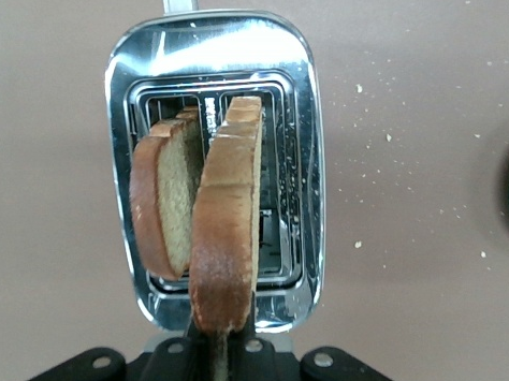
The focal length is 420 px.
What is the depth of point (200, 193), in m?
0.136
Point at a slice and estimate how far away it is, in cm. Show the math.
Position in the image: (166, 157)
Edges: (154, 274), (172, 120)
Size in the image = sqrt((172 - 154)**2 + (274 - 120)**2) = 155 px
Real size ~ 10.6 cm
Distance = focal length * real size / size in the image = 420 * 10.6 / 155 = 28.7 cm
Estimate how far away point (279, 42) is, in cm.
28.0
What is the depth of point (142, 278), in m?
0.316
